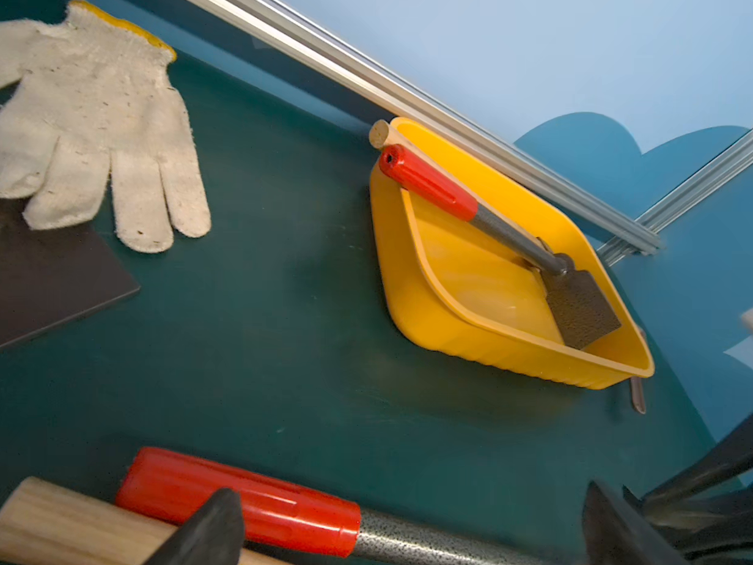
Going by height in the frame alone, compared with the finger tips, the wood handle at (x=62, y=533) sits lower.
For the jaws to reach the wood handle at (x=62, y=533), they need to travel 5 inches left, 2 inches down and 1 inch forward.
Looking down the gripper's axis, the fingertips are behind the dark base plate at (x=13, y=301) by 4 inches.
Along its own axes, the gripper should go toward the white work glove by 8 inches left and 2 inches up.
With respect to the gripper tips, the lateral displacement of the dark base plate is 7 inches left.
